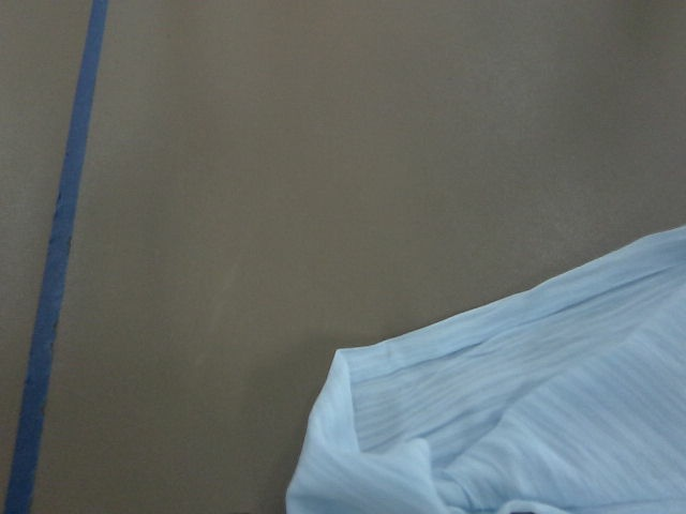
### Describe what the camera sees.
A light blue piece of fabric with fine ribbed lines lies folded and wrinkled at the lower right. It is on a plain brownish-grey surface. A dark blue strip that looks like tape runs along the left side.

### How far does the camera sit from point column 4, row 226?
23.3 centimeters

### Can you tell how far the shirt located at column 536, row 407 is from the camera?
18.4 centimeters

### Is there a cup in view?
No, there isn't one.

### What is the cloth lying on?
A flat brownish-grey surface.

